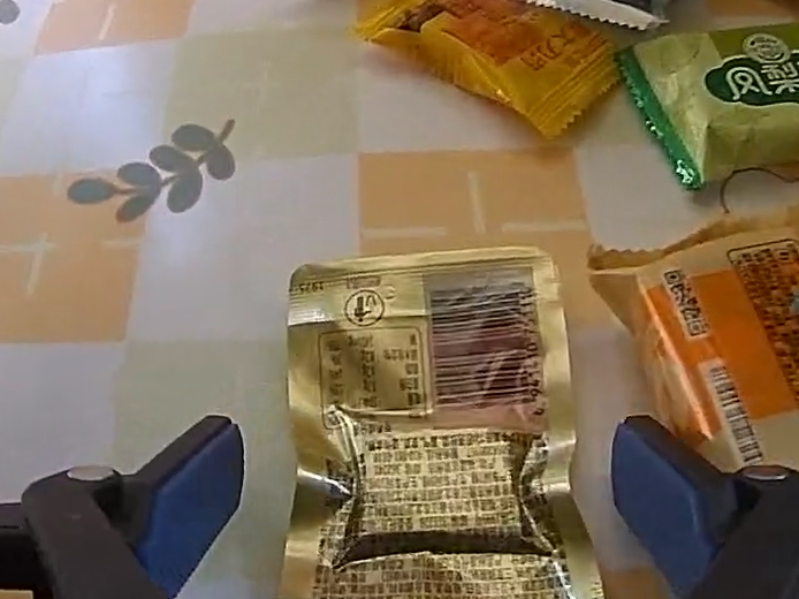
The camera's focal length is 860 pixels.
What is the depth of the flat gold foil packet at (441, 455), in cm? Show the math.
True size: about 4.7 cm
Edge pixels: (297, 463), (572, 448)
Size in pixels = sqrt((572 - 297)^2 + (463 - 448)^2) = 275 px
Distance from the camera = focal length * true size / size in pixels = 860 * 4.7 / 275 = 14.7 cm
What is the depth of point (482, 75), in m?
0.224
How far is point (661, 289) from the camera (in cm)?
15.7
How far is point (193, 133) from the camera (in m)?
0.231
